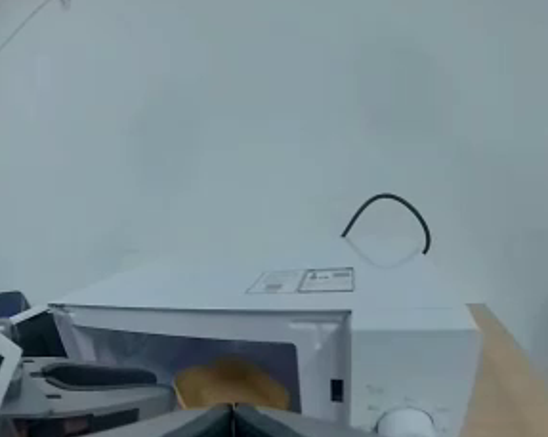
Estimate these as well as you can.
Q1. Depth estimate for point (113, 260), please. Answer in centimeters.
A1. Somewhere near 91.6 cm.

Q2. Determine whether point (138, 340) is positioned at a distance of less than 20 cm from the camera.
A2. No.

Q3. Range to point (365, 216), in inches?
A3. Approximately 27.8 in.

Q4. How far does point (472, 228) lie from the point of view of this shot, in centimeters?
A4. Roughly 64.7 cm from the viewpoint.

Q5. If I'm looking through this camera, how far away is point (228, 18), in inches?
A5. It's roughly 28.2 in from the lens.

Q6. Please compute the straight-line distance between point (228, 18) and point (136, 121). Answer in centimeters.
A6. It comes to 40.1 cm.

